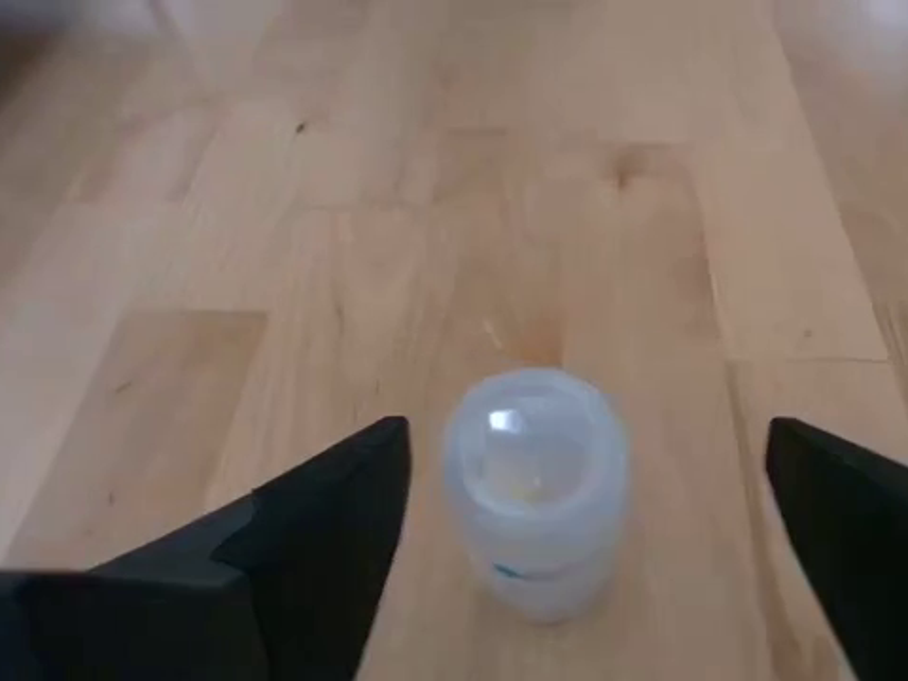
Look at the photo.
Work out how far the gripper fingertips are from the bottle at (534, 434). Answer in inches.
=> ~0.6 inches
